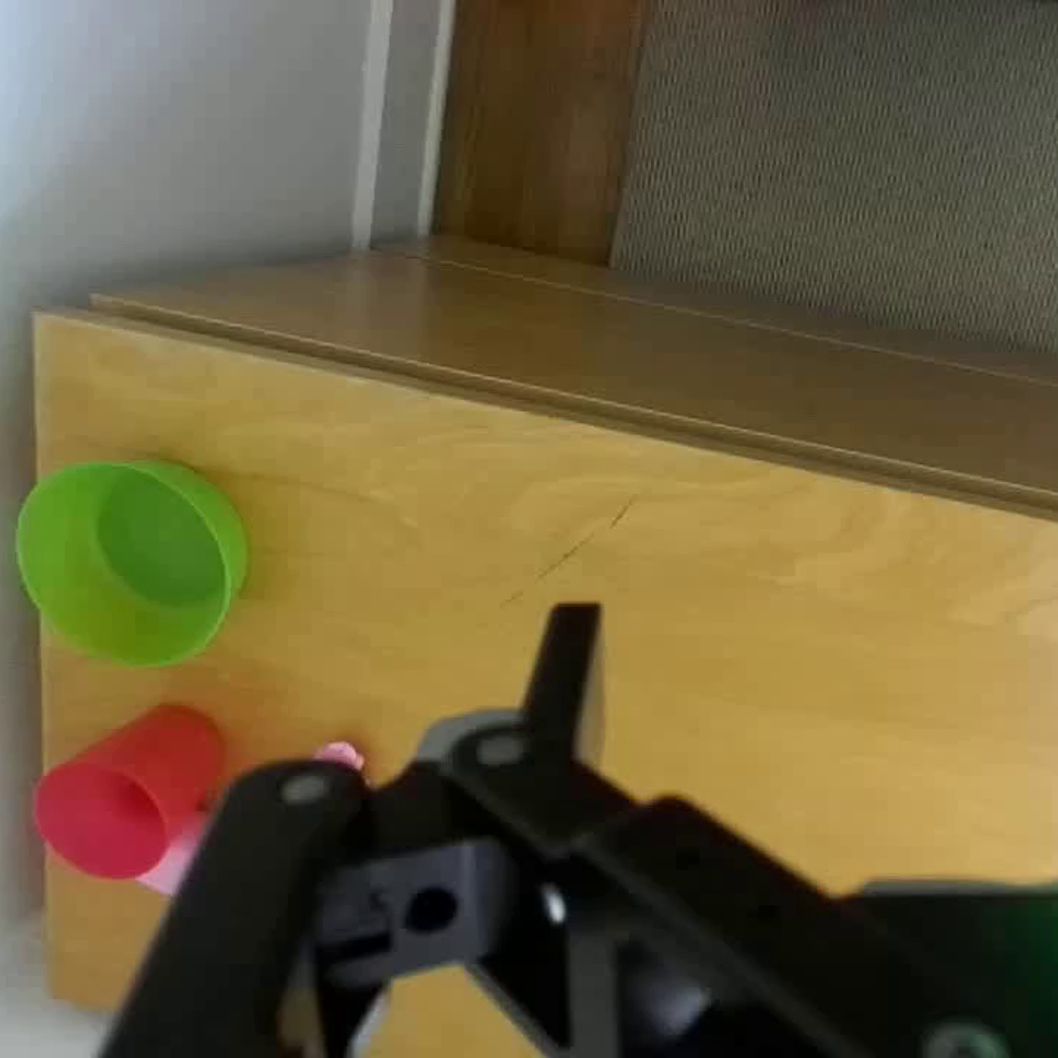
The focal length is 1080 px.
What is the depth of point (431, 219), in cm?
132.0
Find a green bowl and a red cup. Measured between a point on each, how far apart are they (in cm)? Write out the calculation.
Green bowl: pixel (132, 562), depth: about 63.9 cm
Red cup: pixel (132, 789), depth: about 63.3 cm
Gap in the image plane: about 13.4 cm
Depth gap = 63.9 - 63.3 = 0.6 cm
Straight-line distance = sqrt(gap in the image plane^2 + depth gap^2) = sqrt(13.4^2 + 0.6^2) = 13.4 cm
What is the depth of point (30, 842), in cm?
76.5
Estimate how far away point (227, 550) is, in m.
0.598
